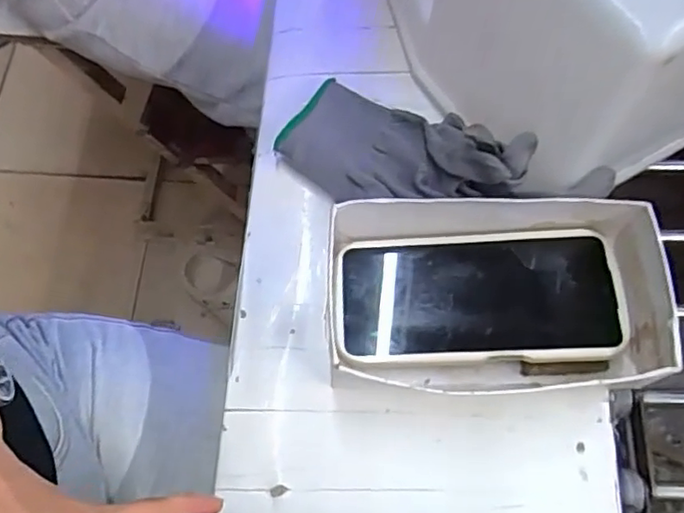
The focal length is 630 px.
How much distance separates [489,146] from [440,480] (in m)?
0.201

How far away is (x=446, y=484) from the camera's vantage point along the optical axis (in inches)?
14.63

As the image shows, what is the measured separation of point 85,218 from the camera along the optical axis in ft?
4.367

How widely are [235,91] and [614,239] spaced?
1.298 ft

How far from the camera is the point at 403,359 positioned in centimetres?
38.0

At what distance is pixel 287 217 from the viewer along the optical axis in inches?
17.03

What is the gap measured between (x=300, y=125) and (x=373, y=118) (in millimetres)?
54

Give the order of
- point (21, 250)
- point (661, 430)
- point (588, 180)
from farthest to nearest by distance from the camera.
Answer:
point (21, 250) → point (661, 430) → point (588, 180)

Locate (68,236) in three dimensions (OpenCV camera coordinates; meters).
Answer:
(-0.592, -0.044, 1.334)

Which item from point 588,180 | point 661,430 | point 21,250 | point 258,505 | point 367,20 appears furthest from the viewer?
point 21,250

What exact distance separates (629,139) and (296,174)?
0.698ft

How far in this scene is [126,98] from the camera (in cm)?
90.6

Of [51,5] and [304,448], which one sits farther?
[51,5]

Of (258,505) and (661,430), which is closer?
(258,505)

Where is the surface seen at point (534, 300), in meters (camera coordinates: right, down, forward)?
(0.115, 0.027, 0.388)

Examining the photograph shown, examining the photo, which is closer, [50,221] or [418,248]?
[418,248]

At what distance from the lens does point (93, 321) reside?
49.5 centimetres

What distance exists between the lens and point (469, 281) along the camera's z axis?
0.397 m

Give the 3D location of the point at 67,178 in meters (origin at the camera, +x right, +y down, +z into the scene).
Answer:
(-0.600, -0.171, 1.348)

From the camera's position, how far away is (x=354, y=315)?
15.46 inches

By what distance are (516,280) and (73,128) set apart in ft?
4.018

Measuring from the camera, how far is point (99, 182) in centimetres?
134.3

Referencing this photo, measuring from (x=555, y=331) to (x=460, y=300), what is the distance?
56 mm
